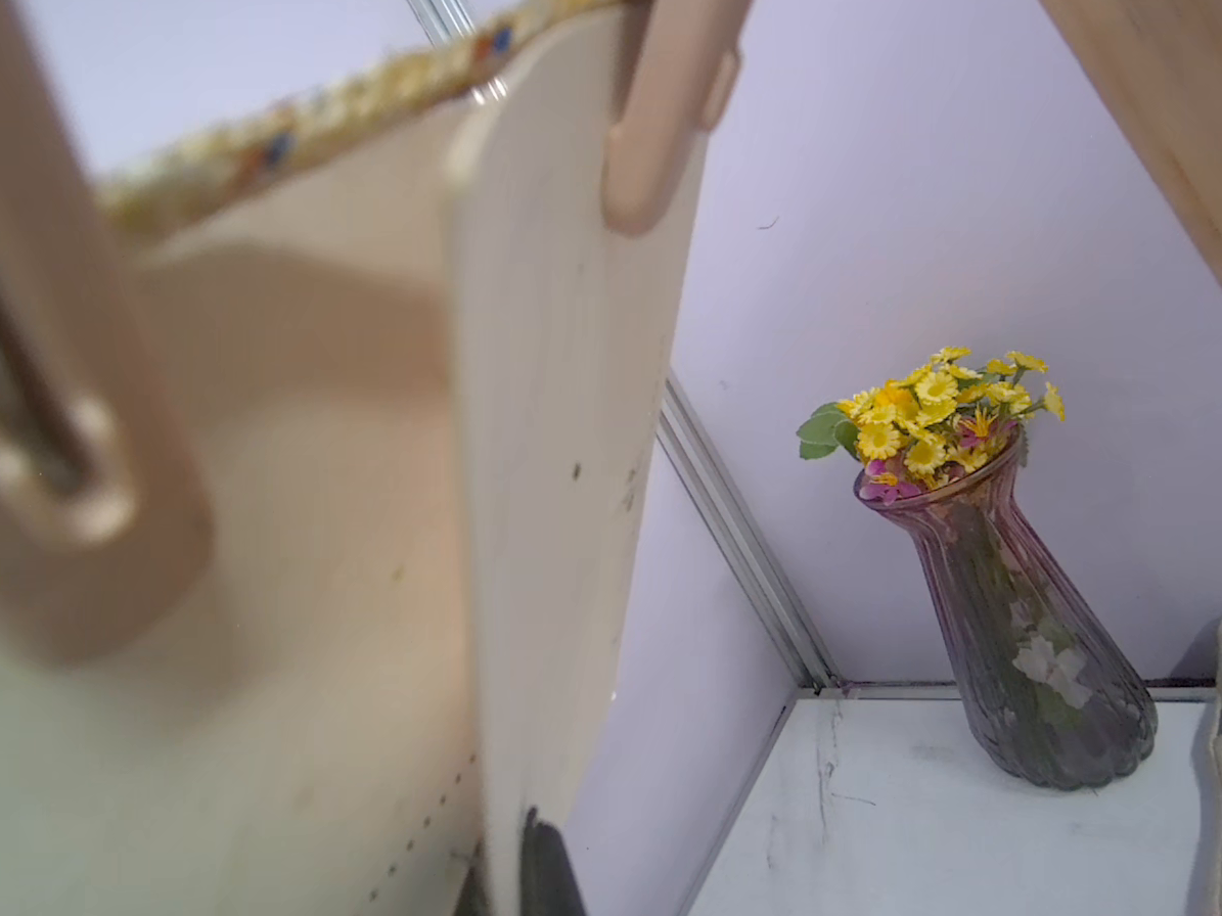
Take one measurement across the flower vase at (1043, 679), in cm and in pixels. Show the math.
Physical size ≈ 20.9 cm
Edge pixels: (949, 484), (1094, 785)
Size in the image = √((1094 − 949)² + (785 − 484)²) = 334 px
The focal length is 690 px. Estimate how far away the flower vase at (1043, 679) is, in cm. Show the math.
Distance = focal length × physical size / size in the image = 690 × 20.9 / 334 = 43.2 cm
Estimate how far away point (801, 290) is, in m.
0.534
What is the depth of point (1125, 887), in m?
0.376
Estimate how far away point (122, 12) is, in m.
0.448
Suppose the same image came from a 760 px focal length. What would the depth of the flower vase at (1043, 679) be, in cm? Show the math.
Distance = focal length × physical size / size in the image = 760 × 20.9 / 334 = 47.6 cm
